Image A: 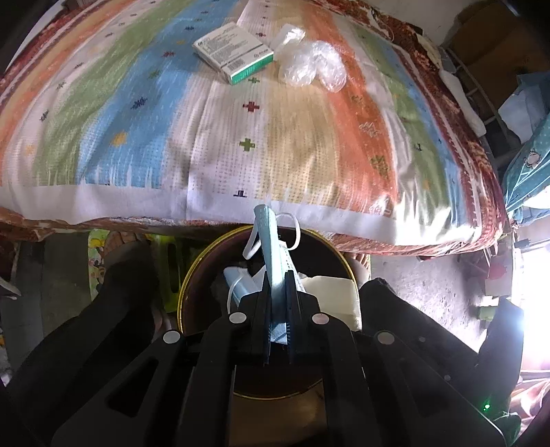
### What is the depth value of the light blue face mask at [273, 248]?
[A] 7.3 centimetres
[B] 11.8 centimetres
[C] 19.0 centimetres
B

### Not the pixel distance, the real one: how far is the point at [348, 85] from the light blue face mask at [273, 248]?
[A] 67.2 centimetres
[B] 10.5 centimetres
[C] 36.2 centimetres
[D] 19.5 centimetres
C

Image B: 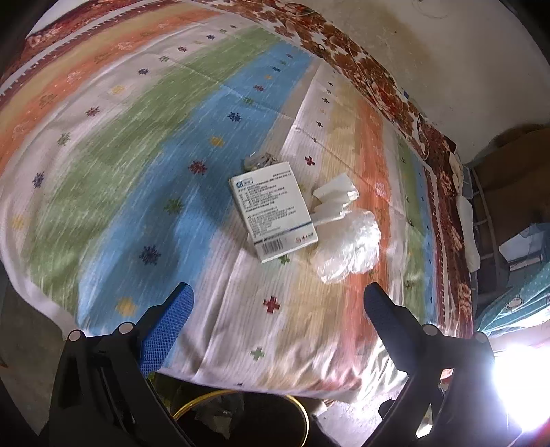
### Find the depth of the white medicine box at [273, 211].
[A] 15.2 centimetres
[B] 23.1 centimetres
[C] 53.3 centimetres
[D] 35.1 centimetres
B

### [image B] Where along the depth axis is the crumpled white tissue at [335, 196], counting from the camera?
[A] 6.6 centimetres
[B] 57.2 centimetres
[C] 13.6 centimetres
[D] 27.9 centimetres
D

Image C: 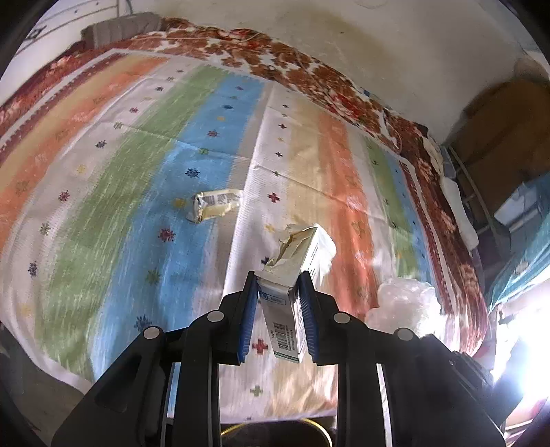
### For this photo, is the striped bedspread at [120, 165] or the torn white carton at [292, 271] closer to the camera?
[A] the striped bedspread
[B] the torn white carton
B

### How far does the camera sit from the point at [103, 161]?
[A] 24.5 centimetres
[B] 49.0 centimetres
A

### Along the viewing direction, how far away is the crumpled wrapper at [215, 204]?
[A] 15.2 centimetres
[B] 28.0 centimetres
B

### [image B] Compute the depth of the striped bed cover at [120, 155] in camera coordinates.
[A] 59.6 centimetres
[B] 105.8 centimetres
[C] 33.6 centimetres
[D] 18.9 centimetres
D

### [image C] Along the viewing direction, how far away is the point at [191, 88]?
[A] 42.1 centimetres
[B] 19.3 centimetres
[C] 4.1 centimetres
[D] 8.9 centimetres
A

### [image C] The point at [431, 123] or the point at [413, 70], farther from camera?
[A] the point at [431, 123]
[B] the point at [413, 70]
A

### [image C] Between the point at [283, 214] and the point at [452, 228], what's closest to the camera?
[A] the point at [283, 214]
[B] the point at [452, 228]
A

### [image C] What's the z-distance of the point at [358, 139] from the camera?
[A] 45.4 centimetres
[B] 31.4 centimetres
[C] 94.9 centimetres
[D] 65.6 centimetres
D

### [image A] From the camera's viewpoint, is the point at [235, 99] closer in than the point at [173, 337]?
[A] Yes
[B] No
B

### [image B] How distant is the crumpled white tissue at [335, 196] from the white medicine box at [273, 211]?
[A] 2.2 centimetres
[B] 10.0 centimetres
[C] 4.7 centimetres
B

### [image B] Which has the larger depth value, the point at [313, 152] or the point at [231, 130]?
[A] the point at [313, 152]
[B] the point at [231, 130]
A

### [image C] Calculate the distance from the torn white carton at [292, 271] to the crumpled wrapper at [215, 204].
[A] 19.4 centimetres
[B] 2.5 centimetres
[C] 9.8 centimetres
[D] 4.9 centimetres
A

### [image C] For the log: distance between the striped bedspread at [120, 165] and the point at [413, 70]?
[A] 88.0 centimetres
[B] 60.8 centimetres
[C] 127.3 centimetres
C

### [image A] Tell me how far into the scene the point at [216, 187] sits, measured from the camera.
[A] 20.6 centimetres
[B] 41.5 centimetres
A

